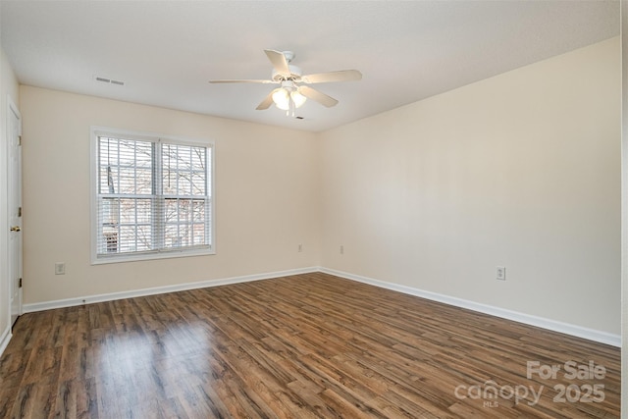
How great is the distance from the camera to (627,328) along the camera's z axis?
123cm

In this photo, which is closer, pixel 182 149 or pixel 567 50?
pixel 567 50

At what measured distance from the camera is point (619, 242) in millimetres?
2654

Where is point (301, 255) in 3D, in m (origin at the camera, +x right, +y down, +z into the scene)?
(-0.22, 0.84, 5.88)

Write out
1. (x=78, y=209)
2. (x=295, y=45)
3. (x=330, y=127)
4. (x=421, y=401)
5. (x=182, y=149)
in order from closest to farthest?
(x=421, y=401), (x=295, y=45), (x=78, y=209), (x=182, y=149), (x=330, y=127)

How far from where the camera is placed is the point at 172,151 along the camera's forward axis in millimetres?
4645

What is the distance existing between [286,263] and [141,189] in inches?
101

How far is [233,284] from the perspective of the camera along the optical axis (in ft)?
16.4

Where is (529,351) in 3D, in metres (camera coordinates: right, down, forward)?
(1.73, 1.14, 2.59)

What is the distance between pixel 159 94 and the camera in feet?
13.0

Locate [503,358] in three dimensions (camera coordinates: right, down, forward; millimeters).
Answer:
(1458, 1145, 2475)

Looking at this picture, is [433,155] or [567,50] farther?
[433,155]

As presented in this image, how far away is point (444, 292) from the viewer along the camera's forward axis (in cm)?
395

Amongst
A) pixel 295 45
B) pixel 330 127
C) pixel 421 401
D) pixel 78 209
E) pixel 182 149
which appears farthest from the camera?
pixel 330 127

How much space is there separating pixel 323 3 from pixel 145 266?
152 inches

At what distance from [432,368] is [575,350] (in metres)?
1.29

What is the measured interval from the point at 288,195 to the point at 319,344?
10.9 ft

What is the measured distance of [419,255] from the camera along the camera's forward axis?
4254 mm

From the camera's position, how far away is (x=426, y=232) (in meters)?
4.17

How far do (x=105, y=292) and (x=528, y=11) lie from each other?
5163 mm

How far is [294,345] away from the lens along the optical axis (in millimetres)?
2717

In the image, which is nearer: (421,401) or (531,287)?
(421,401)

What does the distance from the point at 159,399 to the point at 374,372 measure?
1.40 metres
